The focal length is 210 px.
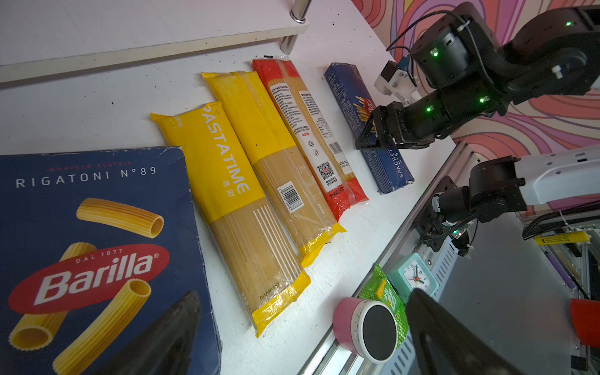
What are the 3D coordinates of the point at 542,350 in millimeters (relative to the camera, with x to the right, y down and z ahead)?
(531, 344, 464)

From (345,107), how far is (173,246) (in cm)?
37.7

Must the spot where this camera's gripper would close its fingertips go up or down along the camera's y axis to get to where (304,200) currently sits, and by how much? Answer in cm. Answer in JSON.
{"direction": "up", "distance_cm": 2.9}

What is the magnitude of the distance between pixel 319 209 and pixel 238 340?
0.18m

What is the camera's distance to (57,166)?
0.553 feet

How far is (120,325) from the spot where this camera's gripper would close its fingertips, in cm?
15.2

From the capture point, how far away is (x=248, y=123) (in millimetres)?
308

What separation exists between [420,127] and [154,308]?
38.7cm

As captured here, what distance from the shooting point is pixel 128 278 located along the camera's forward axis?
0.538ft

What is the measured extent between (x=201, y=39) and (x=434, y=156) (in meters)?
0.56

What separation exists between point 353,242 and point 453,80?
25.3 centimetres

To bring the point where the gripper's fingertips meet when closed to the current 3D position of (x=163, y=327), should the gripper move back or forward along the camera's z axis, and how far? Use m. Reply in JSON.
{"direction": "back", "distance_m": 0.022}

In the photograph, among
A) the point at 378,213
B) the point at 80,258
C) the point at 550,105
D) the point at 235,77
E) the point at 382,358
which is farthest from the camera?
the point at 550,105

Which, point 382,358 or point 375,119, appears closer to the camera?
point 382,358

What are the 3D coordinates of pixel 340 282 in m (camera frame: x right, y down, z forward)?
(0.058, 0.139, 0.316)

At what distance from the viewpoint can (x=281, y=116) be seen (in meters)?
0.35

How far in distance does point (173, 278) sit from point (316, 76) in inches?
16.68

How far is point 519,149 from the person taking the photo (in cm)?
57.2

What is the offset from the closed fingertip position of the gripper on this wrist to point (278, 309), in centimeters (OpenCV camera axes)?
(-2.6, 8.5, 14.9)

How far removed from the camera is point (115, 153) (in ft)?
0.62

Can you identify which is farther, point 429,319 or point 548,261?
point 548,261

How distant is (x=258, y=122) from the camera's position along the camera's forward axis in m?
0.32

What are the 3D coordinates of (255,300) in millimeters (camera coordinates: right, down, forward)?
(-53, 122, 235)

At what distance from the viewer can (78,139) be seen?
236mm

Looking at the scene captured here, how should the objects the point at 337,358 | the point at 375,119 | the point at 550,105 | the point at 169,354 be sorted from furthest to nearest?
1. the point at 550,105
2. the point at 375,119
3. the point at 337,358
4. the point at 169,354

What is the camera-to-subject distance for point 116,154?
0.19m

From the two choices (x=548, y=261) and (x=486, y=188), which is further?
(x=548, y=261)
